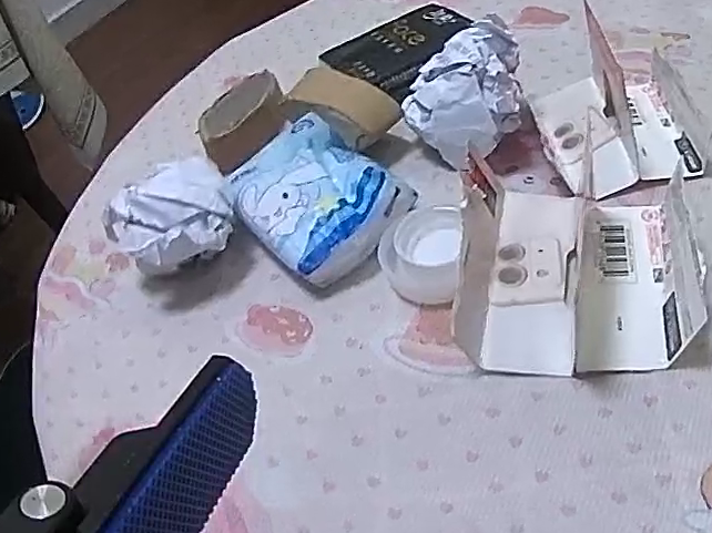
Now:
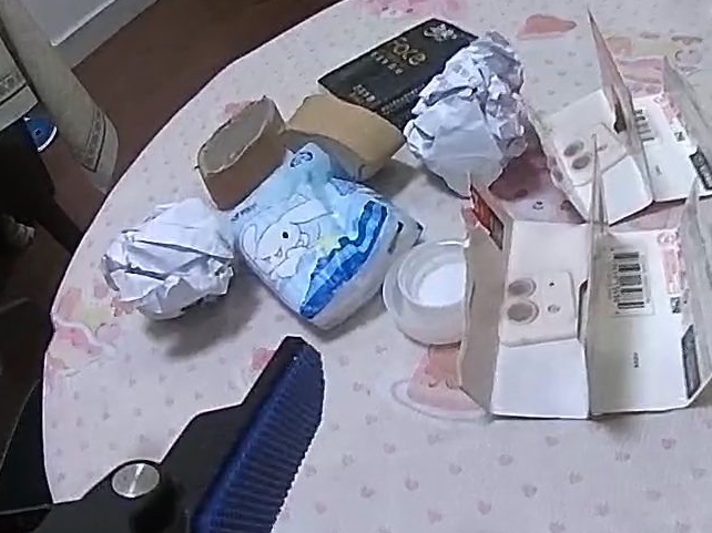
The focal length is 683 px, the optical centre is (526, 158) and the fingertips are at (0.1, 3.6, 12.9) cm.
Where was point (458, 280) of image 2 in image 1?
[452, 243]
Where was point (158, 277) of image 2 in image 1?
[159, 230]
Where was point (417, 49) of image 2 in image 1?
[417, 30]
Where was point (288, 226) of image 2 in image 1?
[289, 187]
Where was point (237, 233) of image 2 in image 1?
[237, 193]
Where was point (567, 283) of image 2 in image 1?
[555, 250]
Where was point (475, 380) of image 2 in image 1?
[465, 336]
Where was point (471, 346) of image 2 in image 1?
[463, 305]
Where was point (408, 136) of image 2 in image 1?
[406, 110]
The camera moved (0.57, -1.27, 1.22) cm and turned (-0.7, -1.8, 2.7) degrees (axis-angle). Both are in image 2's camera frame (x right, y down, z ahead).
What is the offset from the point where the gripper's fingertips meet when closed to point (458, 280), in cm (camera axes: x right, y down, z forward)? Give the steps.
Same point in image 1: (452, 243)
Lens distortion: small
With the camera's turn undone = (452, 243) rotated by (0.7, 1.8, -2.7) degrees = (478, 237)
Shift in y = 237 - 280 = -43 px
Pixels from centre = 237 - 158 = 79 px
Depth = (focal length * move down - pixels from centre * move ahead) / shift = (683 * (-1.27) - 79 * 1.22) / (-43) = (-867.41 - 96.38) / (-43) = -963.79 / (-43) = 22.4 cm
Right of the camera = (x - centre x) * depth / focal length = (458 - 526) * 22.4 / 683 = -2.2 cm
Down from the camera = (y - centre y) * depth / focal length = (280 - 158) * 22.4 / 683 = 4.0 cm
From the fingertips = (right, down, depth) - fingertips = (-2.2, 4.0, 22.4) - (0.1, 3.6, 12.9) = (-2.3, 0.4, 9.5) cm
Between the fingers? no
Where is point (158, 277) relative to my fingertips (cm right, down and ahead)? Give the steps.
Same point in image 1: (159, 230)
Lens distortion: too large to triangulate
Depth by eye: about 21.6 cm
Right of the camera: about -13.2 cm
Down from the camera: about 4.2 cm
From the fingertips = (right, down, depth) - fingertips = (-13.2, 4.2, 21.6) - (0.1, 3.6, 12.9) = (-13.3, 0.6, 8.7) cm
Between the fingers? no
